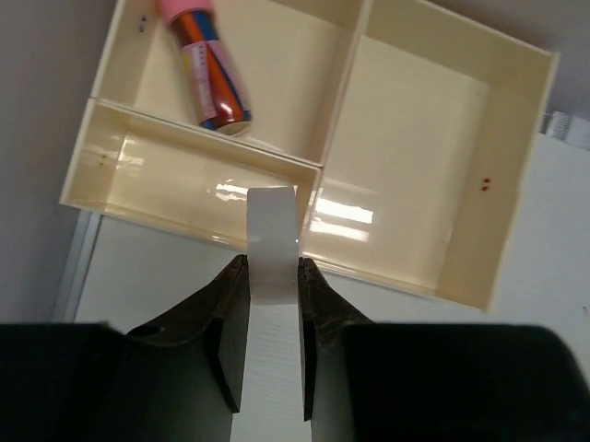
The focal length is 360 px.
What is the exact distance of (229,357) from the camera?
0.097 meters

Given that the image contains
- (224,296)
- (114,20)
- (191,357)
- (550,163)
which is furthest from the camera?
(550,163)

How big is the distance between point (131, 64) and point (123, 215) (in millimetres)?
121

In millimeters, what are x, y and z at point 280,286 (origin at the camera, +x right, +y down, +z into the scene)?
(-3, 24, 141)

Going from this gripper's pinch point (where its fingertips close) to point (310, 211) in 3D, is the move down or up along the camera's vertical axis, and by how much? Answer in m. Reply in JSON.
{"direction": "up", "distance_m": 0.026}

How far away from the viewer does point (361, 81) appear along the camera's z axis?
342mm

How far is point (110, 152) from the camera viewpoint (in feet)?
0.951

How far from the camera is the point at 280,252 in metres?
0.137

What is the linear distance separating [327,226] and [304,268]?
8.65 inches

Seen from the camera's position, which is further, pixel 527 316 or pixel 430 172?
pixel 527 316

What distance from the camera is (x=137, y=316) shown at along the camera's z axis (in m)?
0.318

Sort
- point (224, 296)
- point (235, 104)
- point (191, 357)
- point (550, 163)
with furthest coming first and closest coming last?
1. point (550, 163)
2. point (235, 104)
3. point (224, 296)
4. point (191, 357)

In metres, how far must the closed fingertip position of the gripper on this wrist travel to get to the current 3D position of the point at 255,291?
0.014

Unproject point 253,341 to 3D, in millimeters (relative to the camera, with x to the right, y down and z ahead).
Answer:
(-32, 109, 336)

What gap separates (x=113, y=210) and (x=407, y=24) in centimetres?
29.5

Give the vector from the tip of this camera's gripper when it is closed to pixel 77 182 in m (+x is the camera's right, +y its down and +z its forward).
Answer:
(-0.141, -0.046, 0.100)

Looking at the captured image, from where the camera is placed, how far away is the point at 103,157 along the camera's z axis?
28.1cm

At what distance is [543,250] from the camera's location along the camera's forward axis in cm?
38.4

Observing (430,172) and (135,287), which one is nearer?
(135,287)

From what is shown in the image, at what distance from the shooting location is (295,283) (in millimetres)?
140

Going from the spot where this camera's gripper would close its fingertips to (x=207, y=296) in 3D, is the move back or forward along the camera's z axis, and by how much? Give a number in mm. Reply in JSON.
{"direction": "back", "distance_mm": 50}

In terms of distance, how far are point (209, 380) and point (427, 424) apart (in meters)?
0.057

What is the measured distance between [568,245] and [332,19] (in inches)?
13.52

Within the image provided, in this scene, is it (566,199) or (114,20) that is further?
(566,199)

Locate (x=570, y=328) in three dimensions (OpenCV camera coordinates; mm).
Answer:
(310, 114, 393)

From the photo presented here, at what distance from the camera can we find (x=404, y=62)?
0.348 metres

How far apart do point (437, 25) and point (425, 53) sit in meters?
0.045
